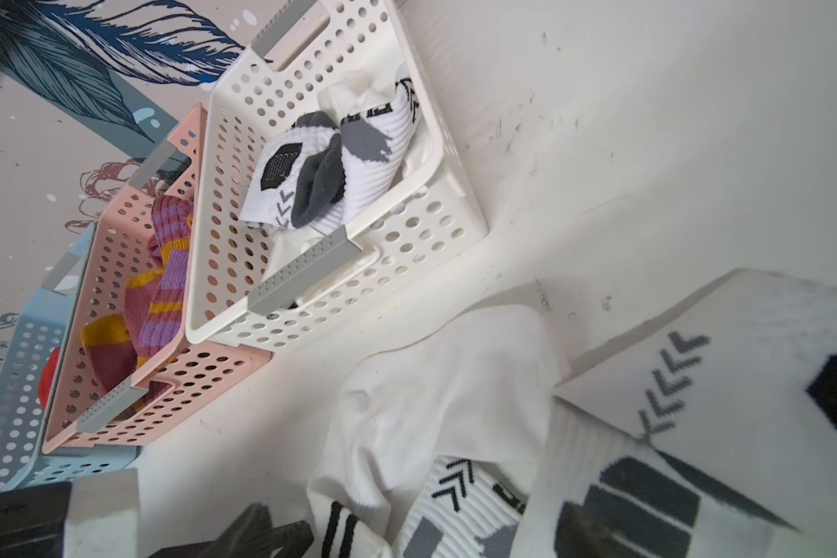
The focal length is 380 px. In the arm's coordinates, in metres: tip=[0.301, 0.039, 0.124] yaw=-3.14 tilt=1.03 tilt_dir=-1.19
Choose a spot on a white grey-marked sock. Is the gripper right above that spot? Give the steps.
White grey-marked sock: pixel (376, 132)
Going straight down, the gripper lands at: (523, 518)
Gap right in the picture ≈ -0.058 m
Gap up in the picture ≈ 0.207 m
Picture right, in the arm's axes = (cos(yaw), sin(yaw)) = (cos(-3.14), sin(-3.14)) = (-1.000, -0.002)
Picture up, in the arm's axes = (-sin(yaw), cos(yaw)) = (0.002, -1.000)
Move = gap right × picture right + gap up × picture up = -0.058 × (-1.000, -0.002) + 0.207 × (0.002, -1.000) = (0.058, -0.207) m
Goal = tip + move = (0.301, 0.039) + (0.058, -0.207) = (0.359, -0.168) m
Length of the move = √(0.058² + (-0.207)²) = 0.215 m
Lined up (within 0.02 m)? 0.215 ≥ 0.02, so no
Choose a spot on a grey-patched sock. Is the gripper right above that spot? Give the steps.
Grey-patched sock: pixel (297, 184)
Going straight down, the gripper lands at: (523, 518)
Gap right in the picture ≈ -0.139 m
Gap up in the picture ≈ 0.211 m
Picture right, in the arm's axes = (cos(yaw), sin(yaw)) = (cos(-3.14), sin(-3.14)) = (-1.000, -0.002)
Picture up, in the arm's axes = (-sin(yaw), cos(yaw)) = (0.002, -1.000)
Move = gap right × picture right + gap up × picture up = -0.139 × (-1.000, -0.002) + 0.211 × (0.002, -1.000) = (0.139, -0.211) m
Goal = tip + move = (0.301, 0.039) + (0.139, -0.211) = (0.440, -0.172) m
Length of the move = √(0.139² + (-0.211)²) = 0.253 m
Lined up (within 0.02 m)? 0.253 ≥ 0.02, so no
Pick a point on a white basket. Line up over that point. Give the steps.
White basket: pixel (421, 223)
Going straight down, the gripper lands at: (523, 518)
Gap right in the picture ≈ -0.033 m
Gap up in the picture ≈ 0.140 m
Picture right, in the arm's axes = (cos(yaw), sin(yaw)) = (cos(-3.14), sin(-3.14)) = (-1.000, -0.002)
Picture up, in the arm's axes = (-sin(yaw), cos(yaw)) = (0.002, -1.000)
Move = gap right × picture right + gap up × picture up = -0.033 × (-1.000, -0.002) + 0.140 × (0.002, -1.000) = (0.033, -0.140) m
Goal = tip + move = (0.301, 0.039) + (0.033, -0.140) = (0.334, -0.101) m
Length of the move = √(0.033² + (-0.140)²) = 0.144 m
Lined up before the move (within 0.02 m)? 0.144 ≥ 0.02, so no
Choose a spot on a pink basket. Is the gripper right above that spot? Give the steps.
Pink basket: pixel (207, 367)
Going straight down, the gripper lands at: (523, 518)
Gap right in the picture ≈ -0.243 m
Gap up in the picture ≈ 0.096 m
Picture right, in the arm's axes = (cos(yaw), sin(yaw)) = (cos(-3.14), sin(-3.14)) = (-1.000, -0.002)
Picture up, in the arm's axes = (-sin(yaw), cos(yaw)) = (0.002, -1.000)
Move = gap right × picture right + gap up × picture up = -0.243 × (-1.000, -0.002) + 0.096 × (0.002, -1.000) = (0.243, -0.096) m
Goal = tip + move = (0.301, 0.039) + (0.243, -0.096) = (0.544, -0.057) m
Length of the move = √(0.243² + (-0.096)²) = 0.261 m
Lined up (within 0.02 m)? 0.261 ≥ 0.02, so no
